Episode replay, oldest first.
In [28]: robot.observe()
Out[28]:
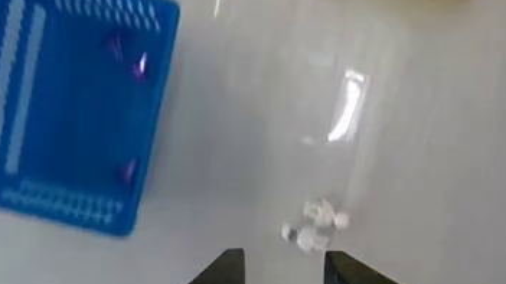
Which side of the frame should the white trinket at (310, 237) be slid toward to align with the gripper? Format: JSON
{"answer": "left"}

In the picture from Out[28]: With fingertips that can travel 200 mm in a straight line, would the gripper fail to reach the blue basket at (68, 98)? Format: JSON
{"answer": true}

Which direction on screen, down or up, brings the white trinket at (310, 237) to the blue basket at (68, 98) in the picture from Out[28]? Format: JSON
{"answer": "up"}

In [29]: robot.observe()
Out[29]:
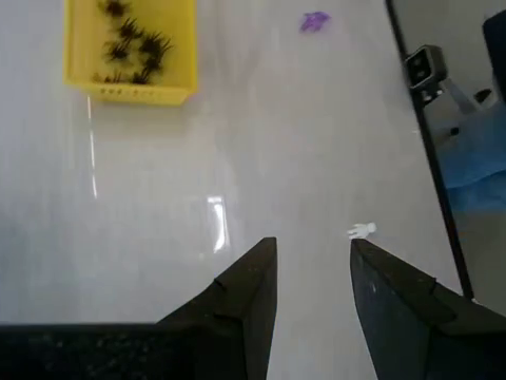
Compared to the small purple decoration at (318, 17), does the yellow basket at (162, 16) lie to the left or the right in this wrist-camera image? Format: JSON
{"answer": "left"}

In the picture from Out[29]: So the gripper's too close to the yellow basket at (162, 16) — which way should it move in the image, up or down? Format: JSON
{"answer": "down"}

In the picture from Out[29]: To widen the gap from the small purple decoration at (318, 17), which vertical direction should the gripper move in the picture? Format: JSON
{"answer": "down"}

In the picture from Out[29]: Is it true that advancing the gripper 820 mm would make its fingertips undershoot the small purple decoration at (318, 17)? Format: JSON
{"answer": false}

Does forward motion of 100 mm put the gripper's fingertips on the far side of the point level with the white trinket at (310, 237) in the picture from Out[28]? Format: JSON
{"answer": false}

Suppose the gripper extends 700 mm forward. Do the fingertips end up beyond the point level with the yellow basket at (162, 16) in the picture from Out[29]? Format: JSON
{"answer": true}

